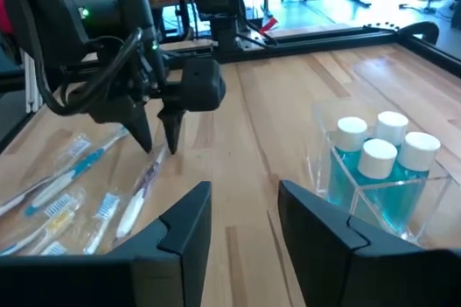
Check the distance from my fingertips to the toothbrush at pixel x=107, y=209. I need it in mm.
My estimate: 241 mm.
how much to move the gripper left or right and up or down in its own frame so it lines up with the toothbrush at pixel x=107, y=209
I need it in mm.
The gripper should go 135 mm to the left and 113 mm down.
